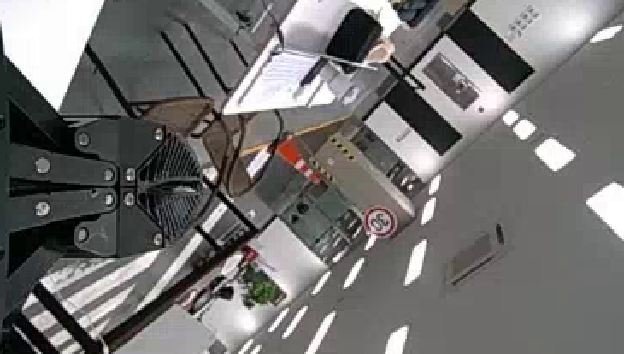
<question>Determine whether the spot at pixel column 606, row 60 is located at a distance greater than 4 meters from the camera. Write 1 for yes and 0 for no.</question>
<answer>1</answer>
